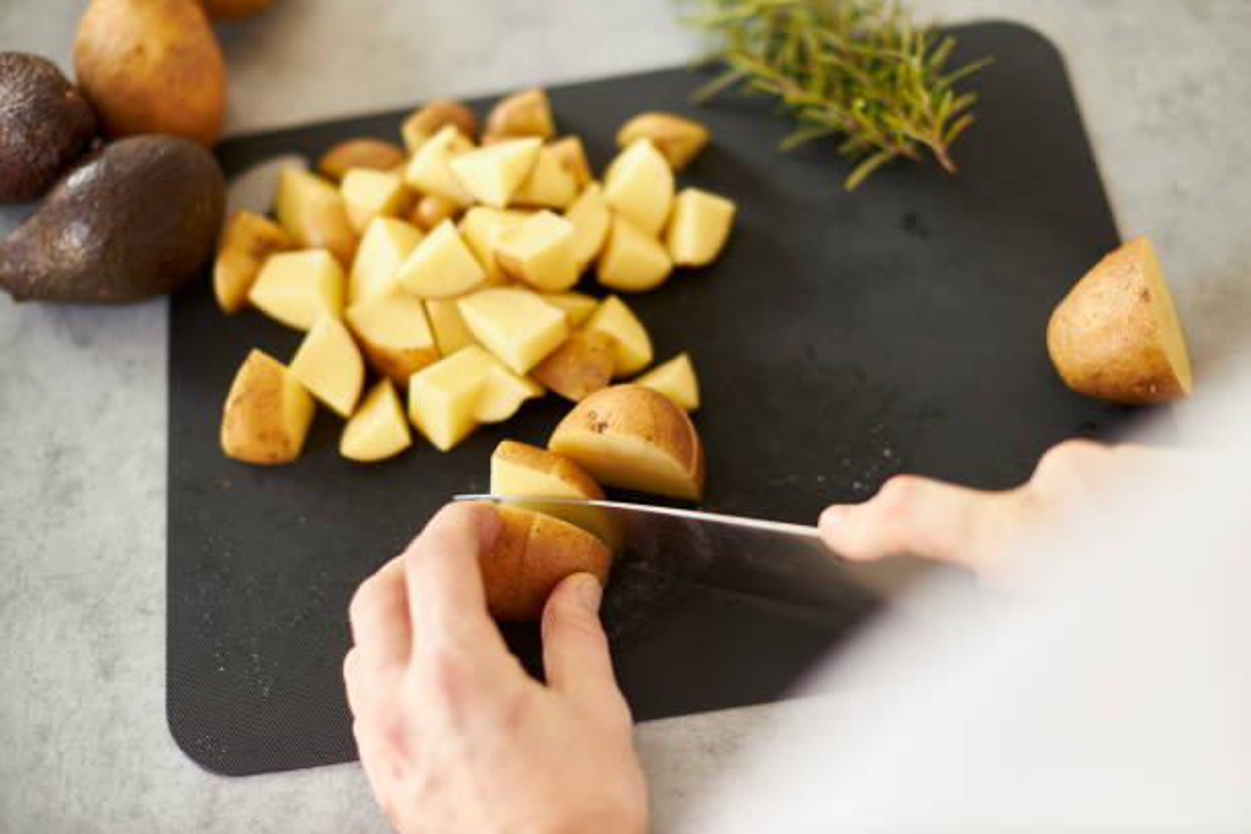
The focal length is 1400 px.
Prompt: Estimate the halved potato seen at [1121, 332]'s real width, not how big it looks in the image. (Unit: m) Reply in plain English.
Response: Just about 0.056 m.

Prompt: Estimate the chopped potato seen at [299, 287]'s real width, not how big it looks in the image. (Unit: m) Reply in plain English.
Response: Just about 0.032 m.

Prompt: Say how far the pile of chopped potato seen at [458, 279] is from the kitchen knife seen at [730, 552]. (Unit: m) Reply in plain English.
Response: Roughly 0.156 m.

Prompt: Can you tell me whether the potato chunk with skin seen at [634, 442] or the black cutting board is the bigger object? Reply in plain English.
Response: the black cutting board

